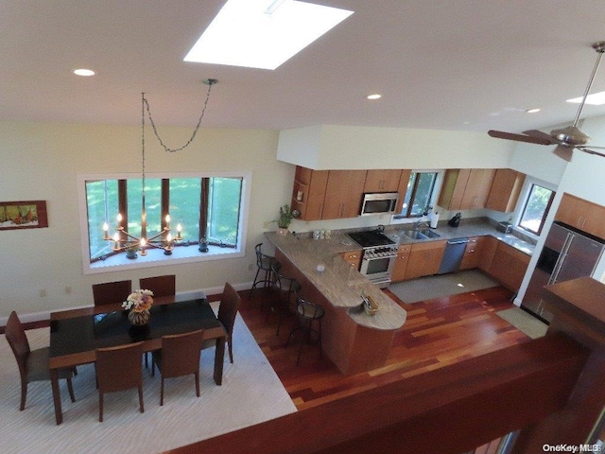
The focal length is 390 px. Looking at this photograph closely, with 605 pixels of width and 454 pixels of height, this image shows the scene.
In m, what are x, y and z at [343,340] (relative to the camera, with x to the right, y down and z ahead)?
(0.48, 1.32, 4.48)

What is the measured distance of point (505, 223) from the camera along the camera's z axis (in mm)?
7398

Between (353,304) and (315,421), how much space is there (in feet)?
12.5

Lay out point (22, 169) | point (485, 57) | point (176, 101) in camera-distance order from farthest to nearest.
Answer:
point (22, 169) > point (176, 101) > point (485, 57)

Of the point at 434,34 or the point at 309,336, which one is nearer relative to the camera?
the point at 434,34

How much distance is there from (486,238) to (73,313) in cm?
666

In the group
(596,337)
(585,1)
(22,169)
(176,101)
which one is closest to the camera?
(596,337)

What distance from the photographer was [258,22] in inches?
95.3

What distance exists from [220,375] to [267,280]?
6.53 feet

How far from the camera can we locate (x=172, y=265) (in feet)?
17.9

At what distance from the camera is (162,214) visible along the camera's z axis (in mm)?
5445

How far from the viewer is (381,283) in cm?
645

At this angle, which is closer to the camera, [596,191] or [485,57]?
[485,57]

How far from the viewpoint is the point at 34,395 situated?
385cm

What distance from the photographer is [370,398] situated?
1.68ft

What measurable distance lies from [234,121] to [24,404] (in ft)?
11.7

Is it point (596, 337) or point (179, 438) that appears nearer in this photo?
point (596, 337)

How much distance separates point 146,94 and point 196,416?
9.92ft

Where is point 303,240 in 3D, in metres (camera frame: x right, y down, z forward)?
(0.02, 0.21, 5.94)

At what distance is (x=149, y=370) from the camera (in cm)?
432

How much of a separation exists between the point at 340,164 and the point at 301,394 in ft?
9.43

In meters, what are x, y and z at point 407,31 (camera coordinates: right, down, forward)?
(0.55, -1.01, 2.00)

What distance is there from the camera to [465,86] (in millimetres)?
3188
